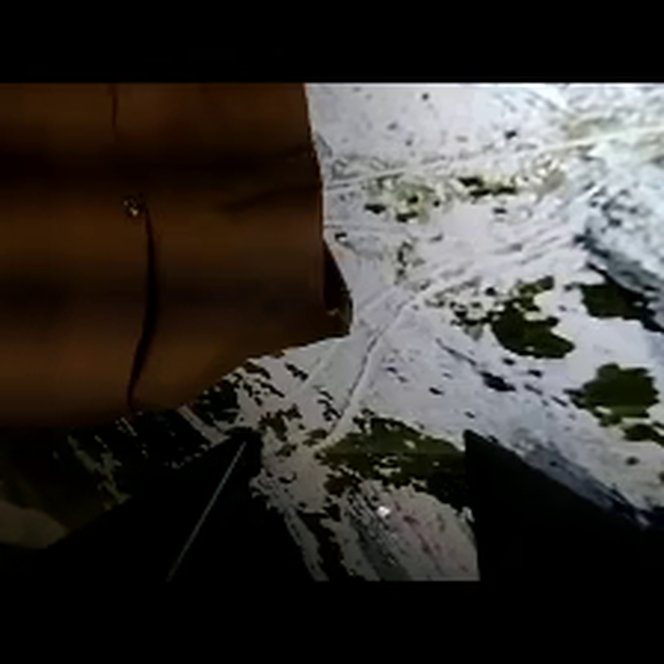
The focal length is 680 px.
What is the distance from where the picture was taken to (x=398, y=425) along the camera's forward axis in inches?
9.39

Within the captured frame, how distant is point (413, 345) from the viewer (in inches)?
8.89

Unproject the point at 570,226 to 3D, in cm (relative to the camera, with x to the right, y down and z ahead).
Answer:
(7.9, -4.0, 19.0)

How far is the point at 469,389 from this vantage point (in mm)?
221

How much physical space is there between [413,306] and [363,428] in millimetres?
51

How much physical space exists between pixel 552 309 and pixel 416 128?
0.07 m

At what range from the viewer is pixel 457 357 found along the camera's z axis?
0.22 metres

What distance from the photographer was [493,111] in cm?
19.1

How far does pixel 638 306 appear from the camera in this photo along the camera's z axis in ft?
0.62

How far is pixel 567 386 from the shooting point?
8.04 inches

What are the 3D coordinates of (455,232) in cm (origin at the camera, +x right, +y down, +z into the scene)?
(5.1, -4.1, 20.7)

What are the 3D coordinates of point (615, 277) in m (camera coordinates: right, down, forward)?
(0.090, -0.025, 0.188)

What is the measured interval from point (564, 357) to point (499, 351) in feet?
0.06

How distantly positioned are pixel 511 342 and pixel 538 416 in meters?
0.03

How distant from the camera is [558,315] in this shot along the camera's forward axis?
199 millimetres

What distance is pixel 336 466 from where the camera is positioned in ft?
0.85

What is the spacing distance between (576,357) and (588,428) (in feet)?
0.07
